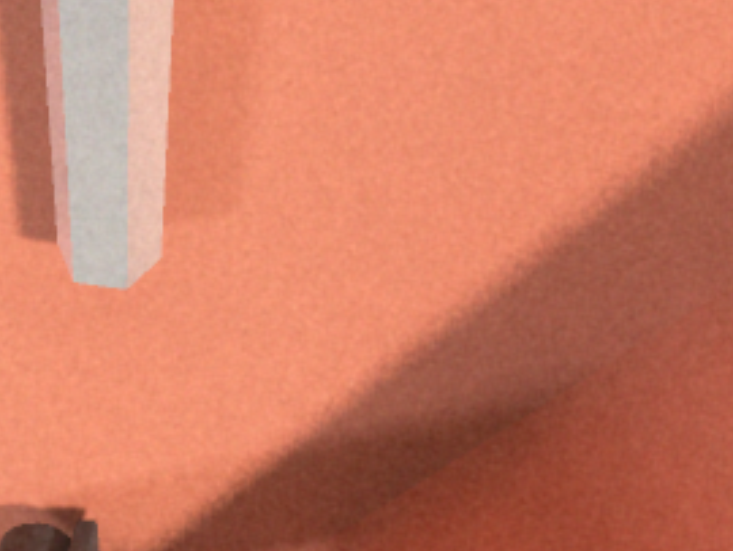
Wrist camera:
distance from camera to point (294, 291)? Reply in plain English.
It's 88 millimeters away.

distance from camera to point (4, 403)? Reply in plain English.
It's 104 millimeters away.

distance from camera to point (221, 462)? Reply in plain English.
It's 111 millimeters away.

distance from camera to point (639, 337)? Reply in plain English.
It's 91 millimeters away.

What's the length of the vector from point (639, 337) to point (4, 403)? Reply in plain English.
I'd say 63 millimeters.

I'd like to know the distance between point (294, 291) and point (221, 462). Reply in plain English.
Straight line: 32 millimeters.

